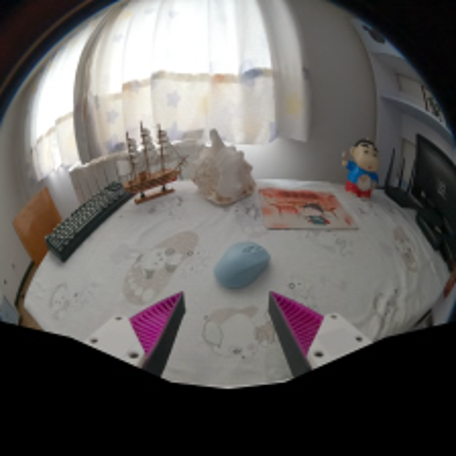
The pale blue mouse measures 8.6 cm across.
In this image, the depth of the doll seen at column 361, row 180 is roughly 47.4 cm.
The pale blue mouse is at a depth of 27.0 cm.
